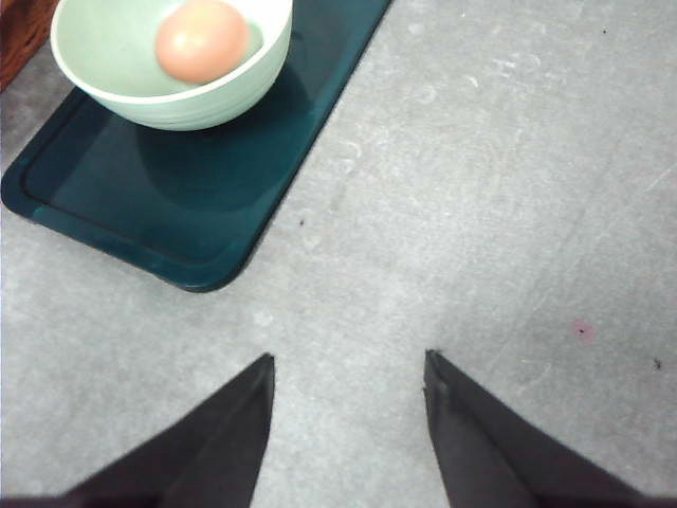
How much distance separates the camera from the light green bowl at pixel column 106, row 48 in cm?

28.3

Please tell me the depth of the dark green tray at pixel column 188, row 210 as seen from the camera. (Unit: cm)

27.7

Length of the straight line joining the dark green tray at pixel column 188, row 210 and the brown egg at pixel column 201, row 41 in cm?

9.7

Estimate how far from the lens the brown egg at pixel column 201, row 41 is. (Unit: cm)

27.6

